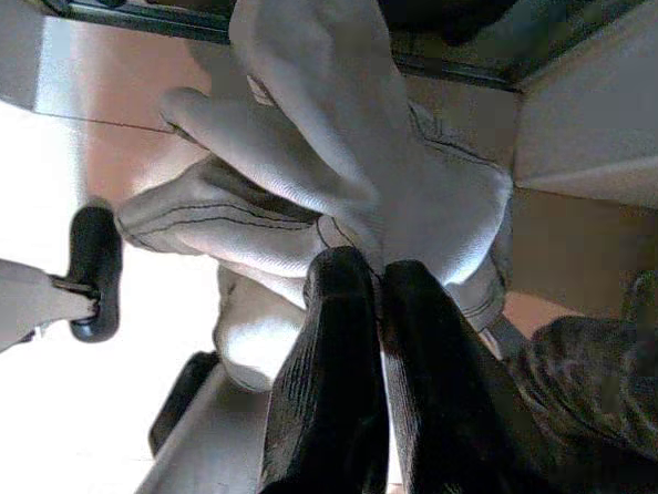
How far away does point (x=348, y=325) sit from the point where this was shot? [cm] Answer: 6.9cm
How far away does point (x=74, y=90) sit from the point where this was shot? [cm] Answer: 61.9cm
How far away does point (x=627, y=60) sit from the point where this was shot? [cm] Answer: 43.4cm
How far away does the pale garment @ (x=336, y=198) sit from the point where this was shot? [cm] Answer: 12.1cm
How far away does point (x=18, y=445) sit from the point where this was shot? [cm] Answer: 67.5cm
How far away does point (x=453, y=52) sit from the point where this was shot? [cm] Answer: 64.8cm
